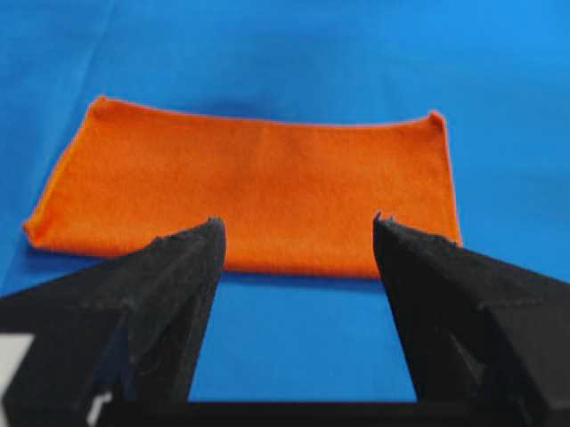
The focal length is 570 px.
Query: Tell me the distance from the viewpoint to the spot at column 557, row 173.
Result: 446 millimetres
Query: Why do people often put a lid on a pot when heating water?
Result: A lid keeps the heat in, so the water boils faster.
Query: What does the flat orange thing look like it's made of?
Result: It seems to be made of soft fabric.
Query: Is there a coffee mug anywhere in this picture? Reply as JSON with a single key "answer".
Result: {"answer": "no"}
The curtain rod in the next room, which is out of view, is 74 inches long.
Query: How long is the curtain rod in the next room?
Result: The curtain rod in the next room is 74 inches long.
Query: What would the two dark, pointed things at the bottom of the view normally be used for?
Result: gripping and picking things up
